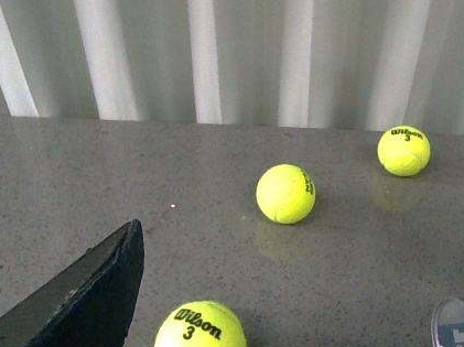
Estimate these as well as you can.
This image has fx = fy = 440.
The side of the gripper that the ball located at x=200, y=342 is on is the left.
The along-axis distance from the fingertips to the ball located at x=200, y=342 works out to 11.9 centimeters.
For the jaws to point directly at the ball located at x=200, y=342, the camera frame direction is down.
